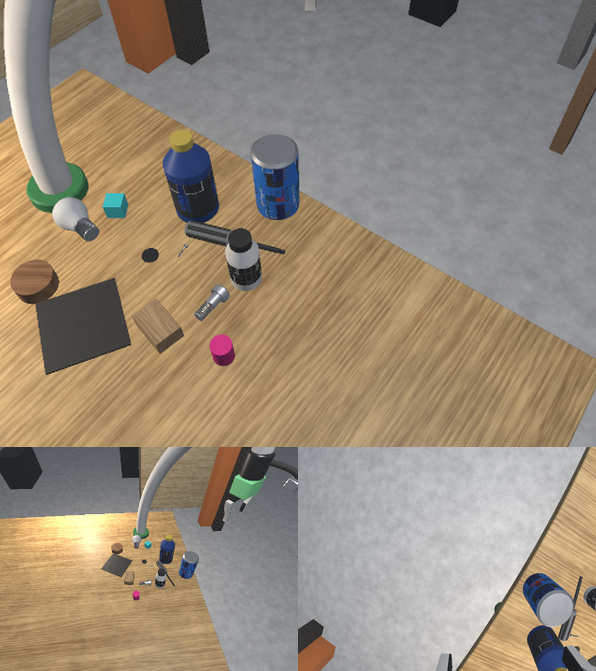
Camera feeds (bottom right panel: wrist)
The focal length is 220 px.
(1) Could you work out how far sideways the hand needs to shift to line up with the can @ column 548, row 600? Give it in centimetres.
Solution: right 9.5 centimetres
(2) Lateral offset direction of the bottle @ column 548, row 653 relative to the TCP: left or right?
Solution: right
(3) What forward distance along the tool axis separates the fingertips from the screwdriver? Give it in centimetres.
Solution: 27.2 centimetres
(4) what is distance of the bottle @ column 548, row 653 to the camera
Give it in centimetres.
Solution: 36.2 centimetres
